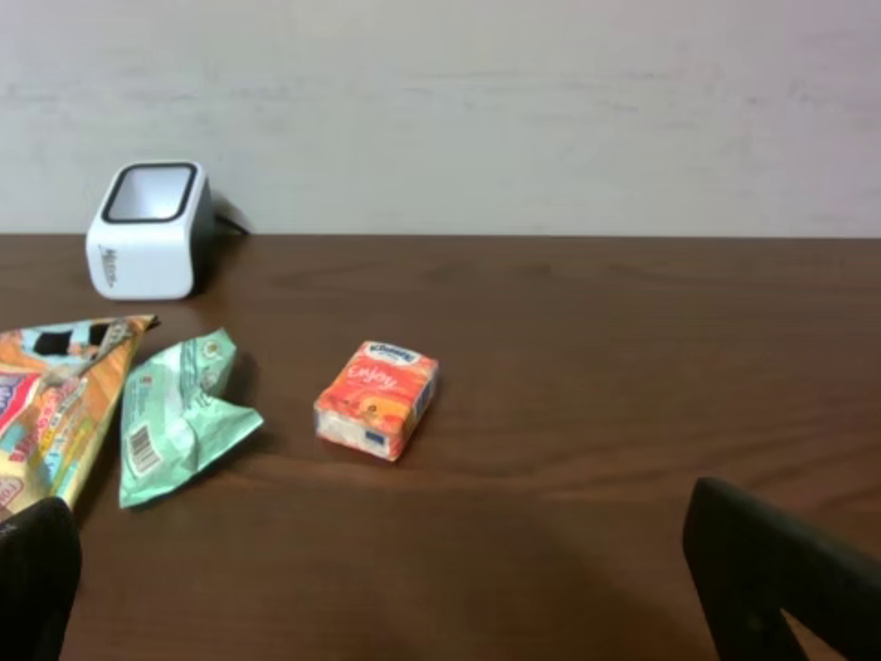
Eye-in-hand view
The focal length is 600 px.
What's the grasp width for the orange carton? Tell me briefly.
About 53 mm across.
